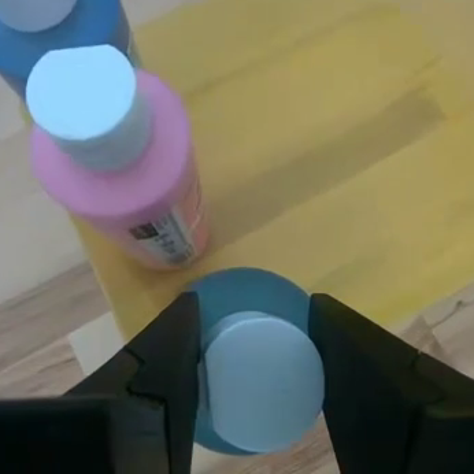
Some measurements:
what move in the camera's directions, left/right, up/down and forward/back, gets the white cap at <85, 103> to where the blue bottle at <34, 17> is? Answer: left: 23 mm / up: 32 mm / forward: 24 mm
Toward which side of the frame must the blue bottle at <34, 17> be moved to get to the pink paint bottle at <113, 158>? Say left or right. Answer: right
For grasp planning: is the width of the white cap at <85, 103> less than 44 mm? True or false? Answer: true
